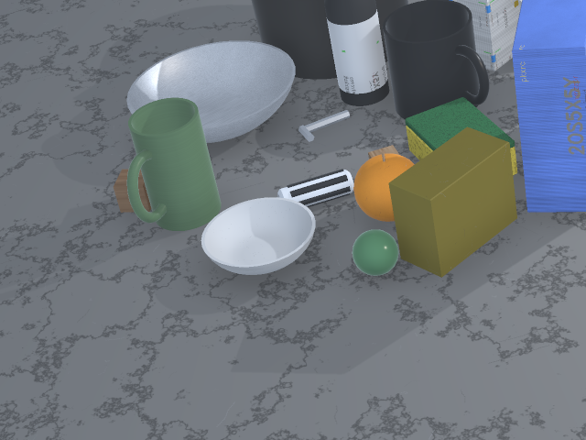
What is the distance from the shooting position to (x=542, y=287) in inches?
47.39

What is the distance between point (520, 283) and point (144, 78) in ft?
1.681

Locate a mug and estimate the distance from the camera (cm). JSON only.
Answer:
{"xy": [172, 166], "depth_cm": 132.0}

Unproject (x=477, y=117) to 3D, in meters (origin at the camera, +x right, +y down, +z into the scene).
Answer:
(0.173, -0.096, 1.364)

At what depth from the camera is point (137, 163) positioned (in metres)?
1.301

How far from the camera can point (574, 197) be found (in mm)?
1270

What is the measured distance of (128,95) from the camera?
1.500 meters

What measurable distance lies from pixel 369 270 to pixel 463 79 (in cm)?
27.4

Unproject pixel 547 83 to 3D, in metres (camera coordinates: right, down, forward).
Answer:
(0.211, -0.113, 1.208)

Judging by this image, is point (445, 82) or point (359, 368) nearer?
point (359, 368)

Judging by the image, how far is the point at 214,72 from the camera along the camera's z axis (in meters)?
1.561

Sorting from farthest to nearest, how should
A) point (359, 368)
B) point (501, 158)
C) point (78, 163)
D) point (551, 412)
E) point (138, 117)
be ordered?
1. point (78, 163)
2. point (138, 117)
3. point (501, 158)
4. point (359, 368)
5. point (551, 412)

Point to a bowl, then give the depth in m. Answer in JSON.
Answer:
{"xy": [221, 84], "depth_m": 1.556}

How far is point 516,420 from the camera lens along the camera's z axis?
3.554ft

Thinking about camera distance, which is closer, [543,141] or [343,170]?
[543,141]

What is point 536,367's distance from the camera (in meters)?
1.127

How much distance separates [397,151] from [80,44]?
48.7 centimetres

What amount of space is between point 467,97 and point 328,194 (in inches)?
7.19

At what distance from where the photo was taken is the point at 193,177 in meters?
1.334
